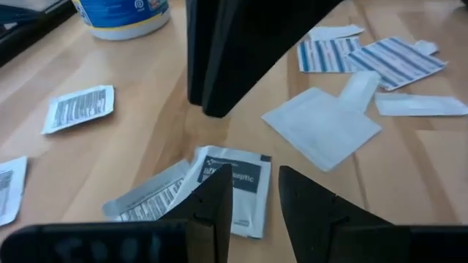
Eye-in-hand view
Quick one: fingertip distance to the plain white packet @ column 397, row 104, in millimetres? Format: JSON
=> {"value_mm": 139}
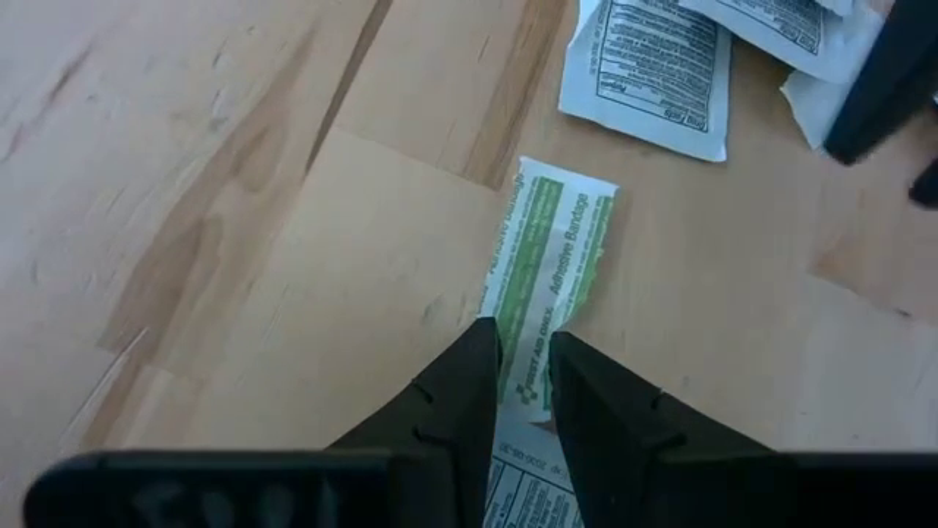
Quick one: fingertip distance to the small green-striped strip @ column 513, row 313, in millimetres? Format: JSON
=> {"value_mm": 11}
